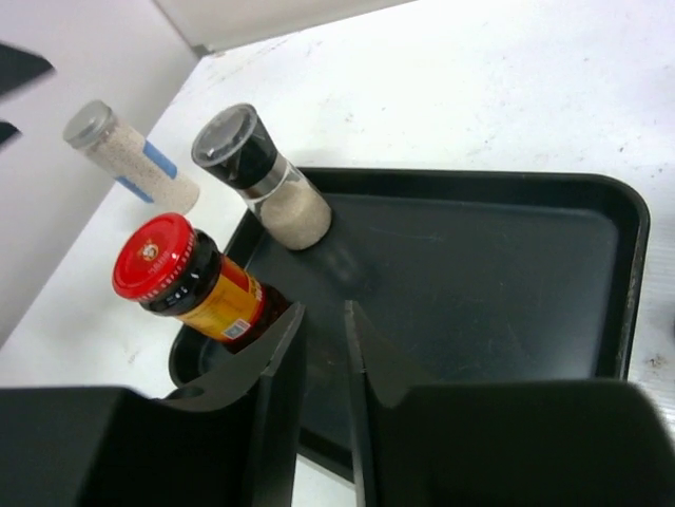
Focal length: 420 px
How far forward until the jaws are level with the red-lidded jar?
3.2 inches

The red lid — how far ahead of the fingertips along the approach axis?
3.6 inches

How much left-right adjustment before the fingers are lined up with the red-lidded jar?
left: 3.9 inches

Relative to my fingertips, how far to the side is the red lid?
left: 4.5 inches

